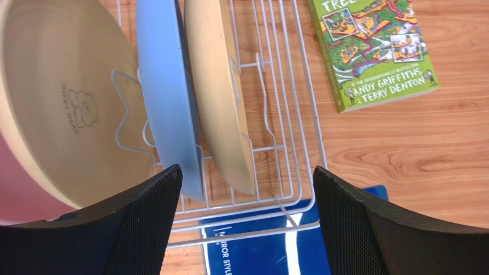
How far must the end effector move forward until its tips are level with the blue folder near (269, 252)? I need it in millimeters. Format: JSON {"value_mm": 9}
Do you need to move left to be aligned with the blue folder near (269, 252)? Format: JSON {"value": false}
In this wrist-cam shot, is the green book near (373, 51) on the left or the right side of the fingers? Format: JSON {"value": "right"}
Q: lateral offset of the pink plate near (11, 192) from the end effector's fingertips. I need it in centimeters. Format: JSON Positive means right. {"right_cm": -19.6}
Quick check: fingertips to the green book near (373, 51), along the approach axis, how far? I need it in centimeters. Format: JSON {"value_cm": 21.9}
